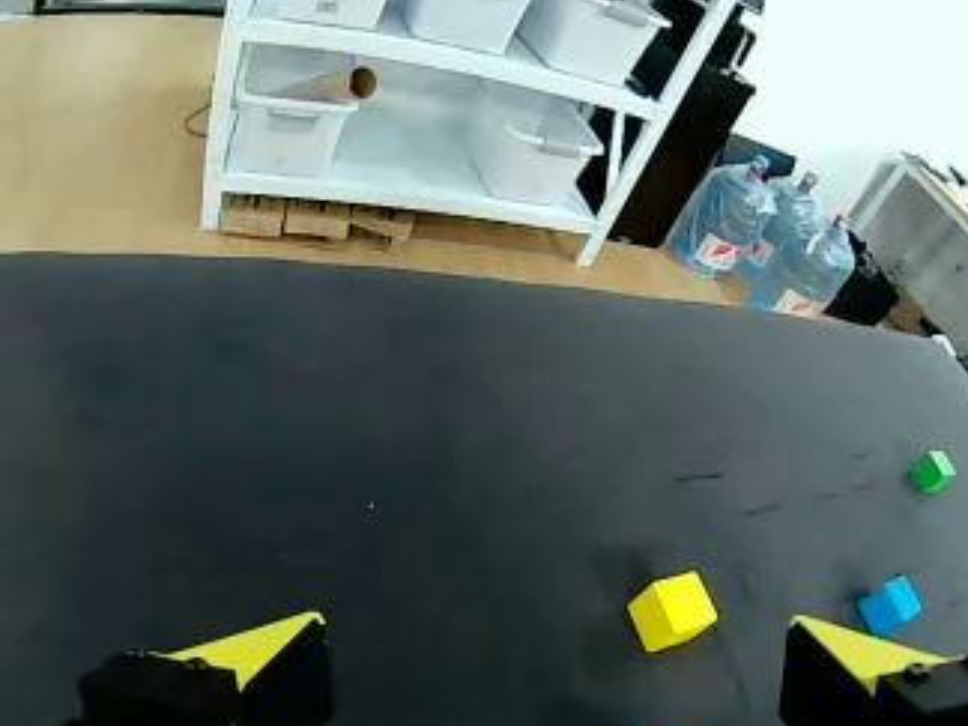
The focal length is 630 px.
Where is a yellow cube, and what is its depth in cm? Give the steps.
Position in the image: (676, 607)
Endpoints: (638, 626), (705, 593)
Size in the image = √((705 - 638)² + (626 - 593)²) = 75 px
Physical size ≈ 3.9 cm
Distance from the camera = focal length · physical size / size in the image = 630 · 3.9 / 75 = 32.8 cm
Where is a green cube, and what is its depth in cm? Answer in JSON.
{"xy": [933, 470], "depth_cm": 51.7}
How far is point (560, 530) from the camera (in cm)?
34.2
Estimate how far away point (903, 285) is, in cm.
301.0
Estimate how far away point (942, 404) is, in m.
0.688
